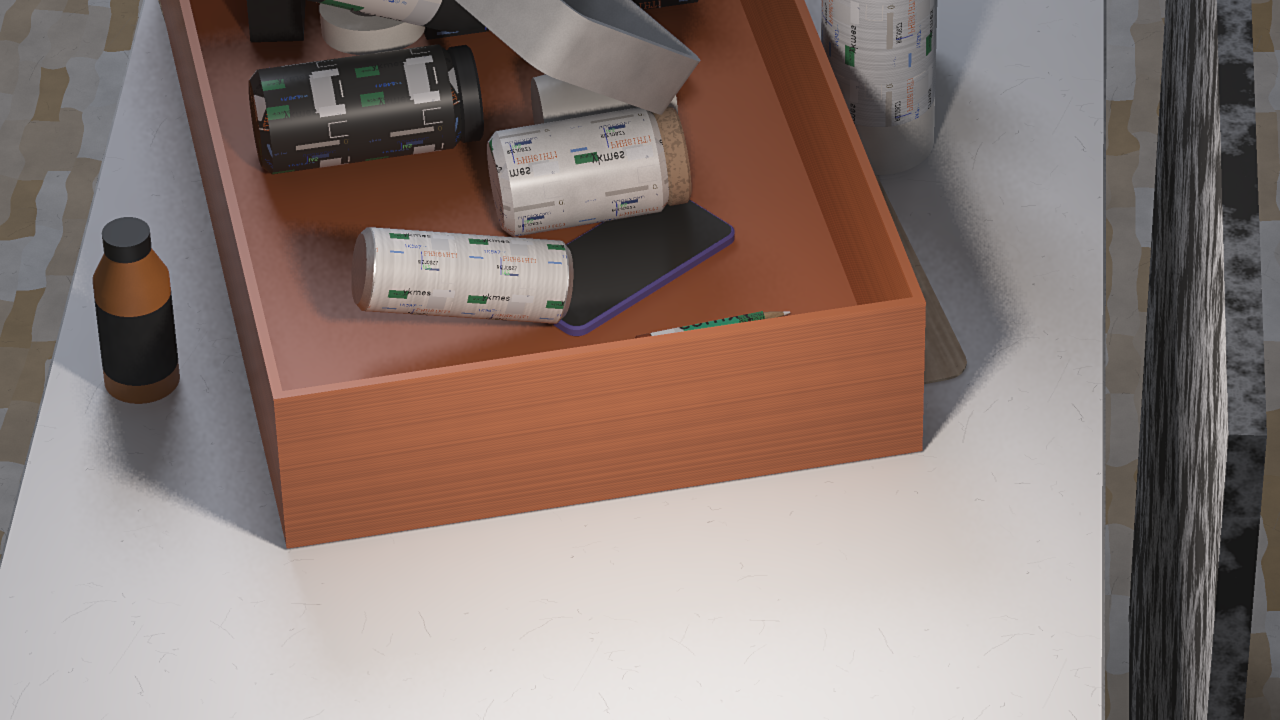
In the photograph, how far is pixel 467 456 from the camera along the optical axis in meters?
2.999

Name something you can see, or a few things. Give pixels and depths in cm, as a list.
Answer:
- bottle [135, 315]: 308.0 cm
- can [461, 275]: 310.6 cm

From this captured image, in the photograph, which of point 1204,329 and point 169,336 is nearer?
point 1204,329

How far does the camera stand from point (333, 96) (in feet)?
10.682

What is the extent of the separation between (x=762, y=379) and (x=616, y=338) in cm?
17.6

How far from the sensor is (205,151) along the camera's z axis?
3217 millimetres

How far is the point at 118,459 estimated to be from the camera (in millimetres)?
3086

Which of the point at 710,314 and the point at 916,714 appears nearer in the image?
the point at 916,714

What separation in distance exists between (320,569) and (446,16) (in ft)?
1.473

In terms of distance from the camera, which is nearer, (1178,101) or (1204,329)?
(1204,329)

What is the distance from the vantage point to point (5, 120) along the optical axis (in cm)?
465.4

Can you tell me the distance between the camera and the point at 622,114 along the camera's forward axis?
10.545 ft

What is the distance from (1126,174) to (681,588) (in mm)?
1658

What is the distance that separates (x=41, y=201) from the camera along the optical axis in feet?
14.955

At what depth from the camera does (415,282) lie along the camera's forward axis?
10.169 feet

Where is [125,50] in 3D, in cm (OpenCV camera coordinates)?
(-49.3, -29.7, 473.5)

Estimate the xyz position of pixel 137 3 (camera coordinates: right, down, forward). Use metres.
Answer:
(-0.488, -0.346, 4.794)

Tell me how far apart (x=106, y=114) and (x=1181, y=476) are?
176.6 cm
